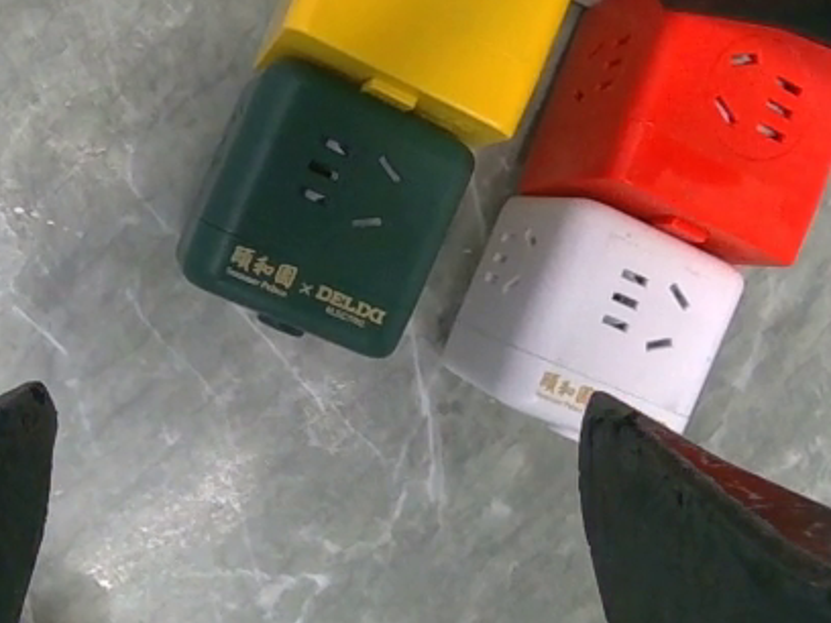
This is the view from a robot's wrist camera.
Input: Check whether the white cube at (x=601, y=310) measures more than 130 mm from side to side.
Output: no
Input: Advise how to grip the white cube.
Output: Close the jaws gently on two opposite sides of it, taking care not to knock the red cube it is up against.
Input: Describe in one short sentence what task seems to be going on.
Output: The gripper seems to be reaching down to pick up or arrange the coloured socket cubes.
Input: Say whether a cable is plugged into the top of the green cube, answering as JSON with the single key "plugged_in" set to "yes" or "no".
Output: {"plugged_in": "no"}
